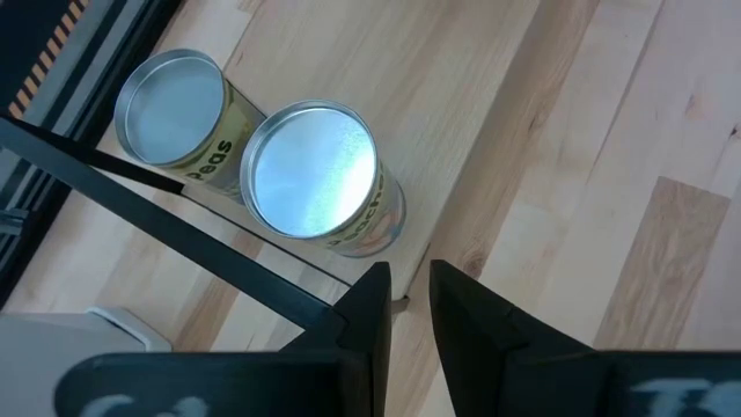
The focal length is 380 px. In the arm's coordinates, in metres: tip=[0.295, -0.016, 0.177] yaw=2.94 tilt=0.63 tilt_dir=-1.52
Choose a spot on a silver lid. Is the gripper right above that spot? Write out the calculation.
Silver lid: pixel (307, 175)
Going straight down, the gripper lands at: (431, 298)
Gap right in the image ≈ -0.052 m
Gap up in the image ≈ 0.053 m
Image right, in the arm's axes = (cos(yaw), sin(yaw)) = (cos(2.94), sin(2.94)) = (-0.980, 0.200)
Image up, in the arm's axes = (-sin(yaw), cos(yaw)) = (-0.200, -0.980)
Move = gap right × image right + gap up × image up = -0.052 × (-0.980, 0.200) + 0.053 × (-0.200, -0.980) = (0.040, -0.062) m
Goal = tip + move = (0.295, -0.016) + (0.040, -0.062) = (0.335, -0.078) m
Distance to move = √(0.040² + (-0.062)²) = 0.074 m
Lined up (within 0.02 m)? 0.074 ≥ 0.02, so no
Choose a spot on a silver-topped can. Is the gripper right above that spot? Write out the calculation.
Silver-topped can: pixel (186, 121)
Going straight down, the gripper lands at: (431, 298)
Gap right in the image ≈ -0.120 m
Gap up in the image ≈ 0.088 m
Image right, in the arm's axes = (cos(yaw), sin(yaw)) = (cos(2.94), sin(2.94)) = (-0.980, 0.200)
Image up, in the arm's axes = (-sin(yaw), cos(yaw)) = (-0.200, -0.980)
Move = gap right × image right + gap up × image up = -0.120 × (-0.980, 0.200) + 0.088 × (-0.200, -0.980) = (0.100, -0.110) m
Goal = tip + move = (0.295, -0.016) + (0.100, -0.110) = (0.395, -0.126) m
Distance to move = √(0.100² + (-0.110)²) = 0.149 m
Lined up (within 0.02 m)? 0.149 ≥ 0.02, so no
